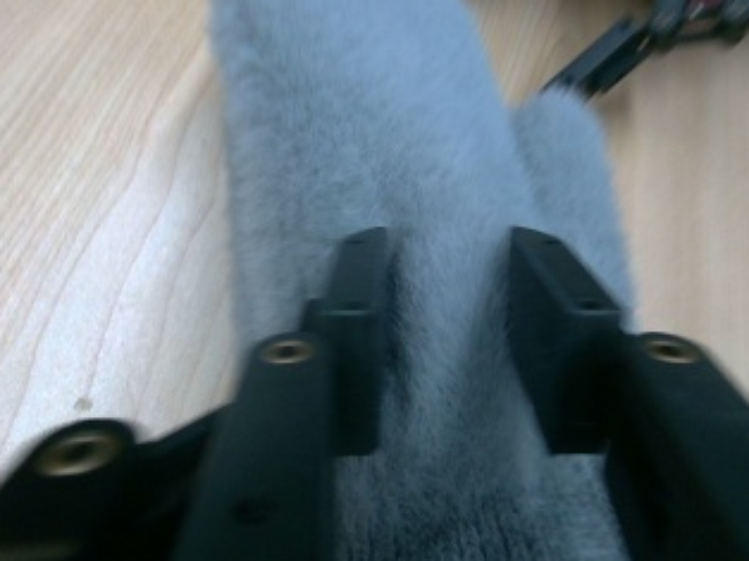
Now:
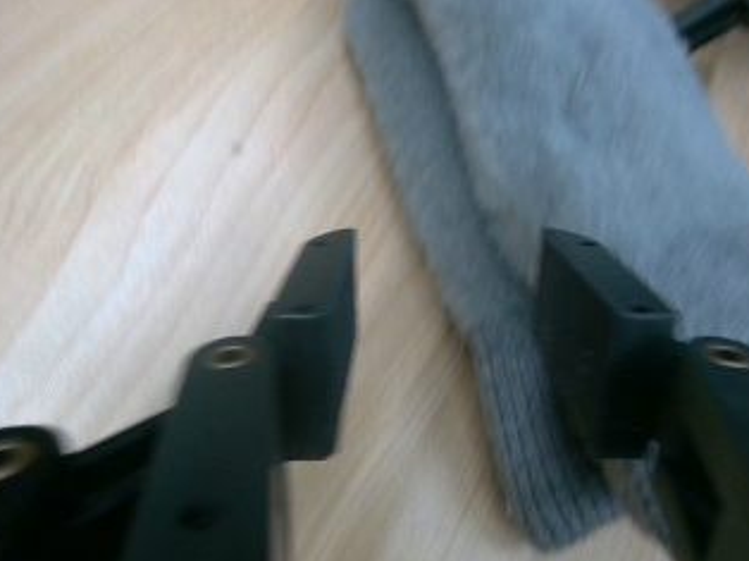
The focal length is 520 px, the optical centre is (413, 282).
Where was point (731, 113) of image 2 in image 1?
[658, 152]
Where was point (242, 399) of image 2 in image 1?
on the gripper
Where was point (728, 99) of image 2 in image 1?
[652, 134]
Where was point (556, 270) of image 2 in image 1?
on the gripper
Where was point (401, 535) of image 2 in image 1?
out of view
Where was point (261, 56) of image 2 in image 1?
[96, 258]
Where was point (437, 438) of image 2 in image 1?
out of view
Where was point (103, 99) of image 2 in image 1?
out of view
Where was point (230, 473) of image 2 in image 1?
on the gripper
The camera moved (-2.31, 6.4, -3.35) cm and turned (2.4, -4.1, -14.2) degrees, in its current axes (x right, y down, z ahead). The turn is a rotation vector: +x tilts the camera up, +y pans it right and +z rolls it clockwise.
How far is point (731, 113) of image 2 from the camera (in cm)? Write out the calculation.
Same point in image 1: (658, 152)
Lens distortion: small
Corrected for the turn = (658, 152) rotated by (-2.4, 4.1, 14.2) degrees = (726, 241)
Disparity in y = 241 - 113 = 128 px
Pixels from centre = 241 - 282 = -41 px
Depth = (focal length * move down - pixels from centre * move ahead) / disparity = (520 * 6.4 - (-41) * (-3.35)) / 128 = (3328 - 137.35) / 128 = 3190.65 / 128 = 24.9 cm
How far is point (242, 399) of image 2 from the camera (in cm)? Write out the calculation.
Same point in image 1: it moves with the camera, so can't triangulate
Estimated depth ≈ 6.5 cm
